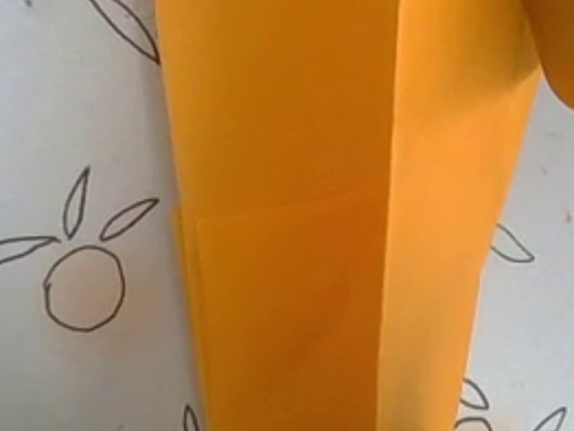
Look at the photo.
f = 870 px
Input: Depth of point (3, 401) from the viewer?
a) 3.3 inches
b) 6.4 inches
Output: a
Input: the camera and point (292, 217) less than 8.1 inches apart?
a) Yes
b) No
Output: a
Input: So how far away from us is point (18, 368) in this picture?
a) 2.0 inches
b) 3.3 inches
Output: b
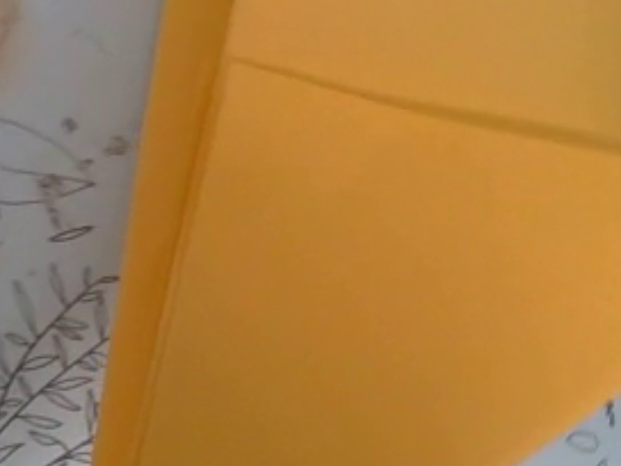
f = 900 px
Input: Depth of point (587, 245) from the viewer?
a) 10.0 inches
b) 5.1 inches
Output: b
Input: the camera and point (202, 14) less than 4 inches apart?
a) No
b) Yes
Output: a
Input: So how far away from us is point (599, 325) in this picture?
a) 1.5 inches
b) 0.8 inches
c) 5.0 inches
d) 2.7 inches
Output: c
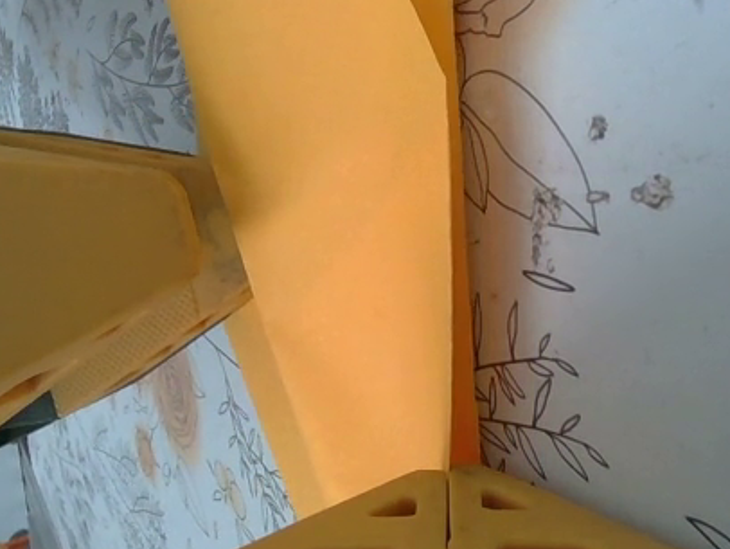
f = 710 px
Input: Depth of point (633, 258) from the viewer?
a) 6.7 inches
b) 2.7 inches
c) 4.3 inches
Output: b
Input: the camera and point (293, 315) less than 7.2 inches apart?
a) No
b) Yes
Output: b
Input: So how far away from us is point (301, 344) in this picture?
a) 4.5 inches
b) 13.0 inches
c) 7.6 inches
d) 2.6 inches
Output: a
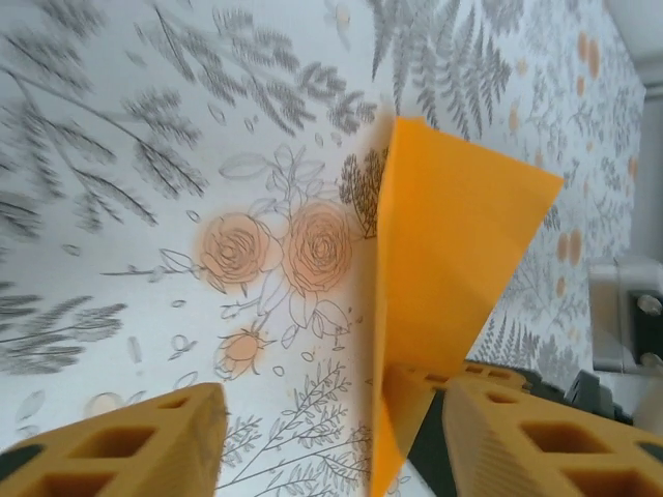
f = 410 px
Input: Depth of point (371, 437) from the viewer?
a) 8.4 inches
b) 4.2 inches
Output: a
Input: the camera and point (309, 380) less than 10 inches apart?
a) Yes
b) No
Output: a
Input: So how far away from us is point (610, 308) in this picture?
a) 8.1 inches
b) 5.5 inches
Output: b
